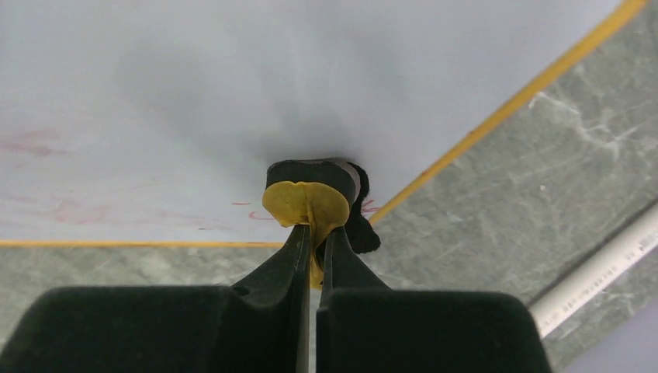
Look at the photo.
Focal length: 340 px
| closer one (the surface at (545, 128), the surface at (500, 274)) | The surface at (545, 128) |
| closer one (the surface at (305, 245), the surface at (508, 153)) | The surface at (305, 245) |
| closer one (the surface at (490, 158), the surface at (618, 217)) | The surface at (490, 158) |
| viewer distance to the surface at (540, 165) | 27 cm |
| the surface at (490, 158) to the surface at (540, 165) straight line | 5 cm |
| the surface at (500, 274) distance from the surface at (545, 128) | 14 cm |
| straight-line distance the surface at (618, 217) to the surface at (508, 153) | 17 cm |
